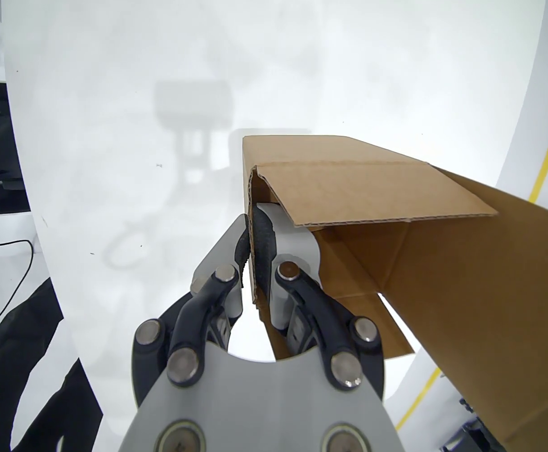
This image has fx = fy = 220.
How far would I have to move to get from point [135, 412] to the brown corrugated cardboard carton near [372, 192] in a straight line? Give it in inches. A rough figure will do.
The distance is about 20 inches.
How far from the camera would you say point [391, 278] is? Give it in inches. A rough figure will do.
It's 5 inches away.
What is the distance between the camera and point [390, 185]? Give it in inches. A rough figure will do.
Around 3 inches.
